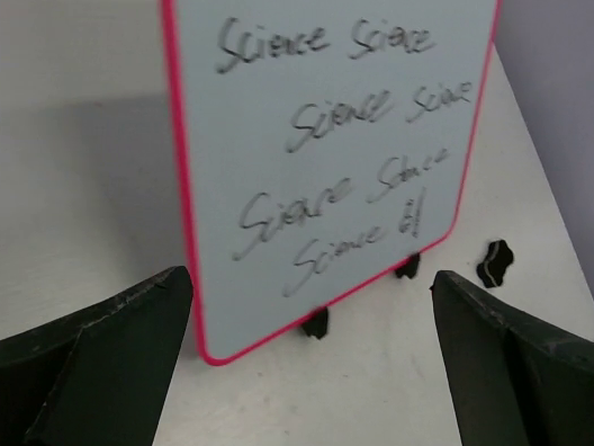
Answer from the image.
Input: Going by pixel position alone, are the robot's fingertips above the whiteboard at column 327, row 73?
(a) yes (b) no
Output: b
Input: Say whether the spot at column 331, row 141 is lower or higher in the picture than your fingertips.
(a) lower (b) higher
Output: b
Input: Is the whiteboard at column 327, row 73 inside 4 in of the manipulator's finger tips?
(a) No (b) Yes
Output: a
